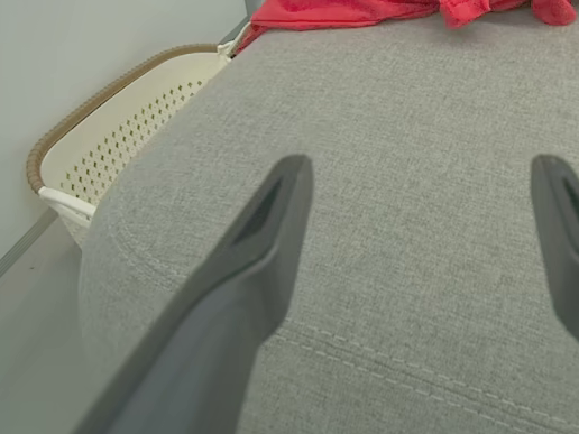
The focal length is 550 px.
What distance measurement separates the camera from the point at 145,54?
74.1 cm

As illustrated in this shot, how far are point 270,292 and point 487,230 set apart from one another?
18.1 centimetres

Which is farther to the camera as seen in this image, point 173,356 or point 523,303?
point 523,303

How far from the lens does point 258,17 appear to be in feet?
1.339

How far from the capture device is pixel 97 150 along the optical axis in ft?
2.193

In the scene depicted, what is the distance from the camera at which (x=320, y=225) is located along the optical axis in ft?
0.848

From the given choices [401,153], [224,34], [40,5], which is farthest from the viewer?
[224,34]

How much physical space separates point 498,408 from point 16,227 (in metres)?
0.556

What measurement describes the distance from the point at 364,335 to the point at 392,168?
0.273ft

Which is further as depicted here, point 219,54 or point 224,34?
point 224,34

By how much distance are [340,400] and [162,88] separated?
0.580 meters

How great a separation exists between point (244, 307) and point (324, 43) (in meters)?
0.303

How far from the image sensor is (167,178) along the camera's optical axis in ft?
0.989

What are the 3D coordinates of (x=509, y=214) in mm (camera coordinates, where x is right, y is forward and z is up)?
(101, 242, 0)

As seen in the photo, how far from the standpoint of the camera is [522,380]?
21.3 cm

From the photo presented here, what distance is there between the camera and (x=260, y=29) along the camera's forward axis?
1.354ft

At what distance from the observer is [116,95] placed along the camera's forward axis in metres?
0.682

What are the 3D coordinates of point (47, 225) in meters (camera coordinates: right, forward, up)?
(-0.260, 0.670, -0.006)

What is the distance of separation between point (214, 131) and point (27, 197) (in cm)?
39.5

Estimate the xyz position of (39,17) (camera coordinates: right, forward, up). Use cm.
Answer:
(-24.5, 57.7, 20.0)

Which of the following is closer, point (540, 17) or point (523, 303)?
point (523, 303)

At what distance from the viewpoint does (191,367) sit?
0.072m

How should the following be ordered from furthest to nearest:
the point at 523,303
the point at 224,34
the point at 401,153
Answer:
the point at 224,34 → the point at 401,153 → the point at 523,303
